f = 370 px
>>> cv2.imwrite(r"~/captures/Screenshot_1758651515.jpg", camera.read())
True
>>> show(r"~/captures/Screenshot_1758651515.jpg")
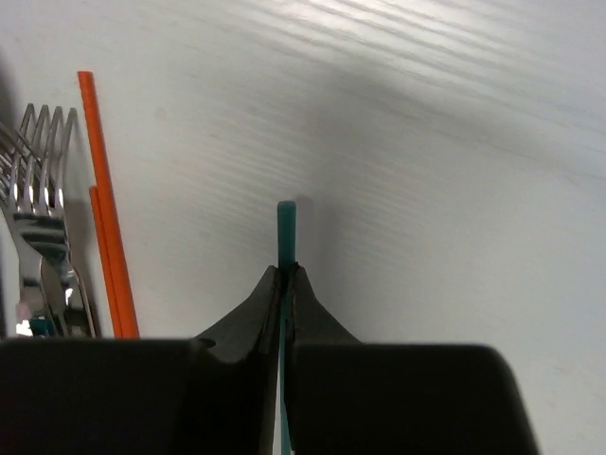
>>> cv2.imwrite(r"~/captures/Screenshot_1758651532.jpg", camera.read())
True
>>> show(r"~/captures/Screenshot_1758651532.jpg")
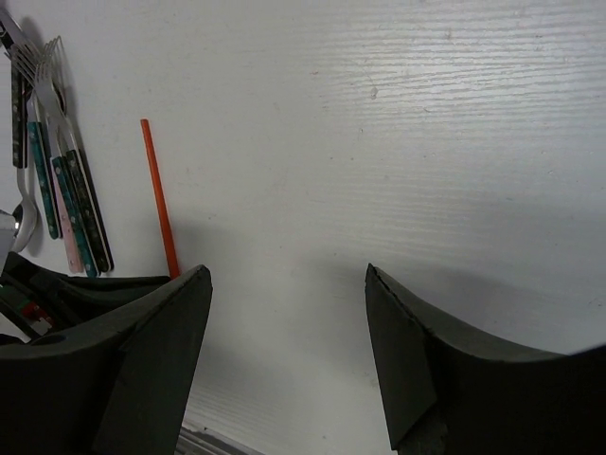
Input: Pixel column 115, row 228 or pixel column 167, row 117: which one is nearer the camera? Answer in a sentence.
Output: Of pixel column 115, row 228 and pixel column 167, row 117, the camera is closer to pixel column 167, row 117.
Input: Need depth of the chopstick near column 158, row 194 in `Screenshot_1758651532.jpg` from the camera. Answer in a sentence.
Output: From where the picture was taken, the chopstick near column 158, row 194 in `Screenshot_1758651532.jpg` is about 12.0 inches away.
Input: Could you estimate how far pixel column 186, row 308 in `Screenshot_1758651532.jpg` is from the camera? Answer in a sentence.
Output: From the look of it, pixel column 186, row 308 in `Screenshot_1758651532.jpg` is 4.6 inches from the camera.
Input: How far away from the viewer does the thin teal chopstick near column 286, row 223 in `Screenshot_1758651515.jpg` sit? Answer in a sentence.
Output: The camera depth at the thin teal chopstick near column 286, row 223 in `Screenshot_1758651515.jpg` is 6.1 inches.
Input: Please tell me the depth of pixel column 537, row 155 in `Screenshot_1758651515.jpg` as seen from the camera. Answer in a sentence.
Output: The depth of pixel column 537, row 155 in `Screenshot_1758651515.jpg` is 5.5 inches.
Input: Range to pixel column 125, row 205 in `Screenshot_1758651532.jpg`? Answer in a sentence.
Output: The z-distance from the camera to pixel column 125, row 205 in `Screenshot_1758651532.jpg` is 12.9 inches.
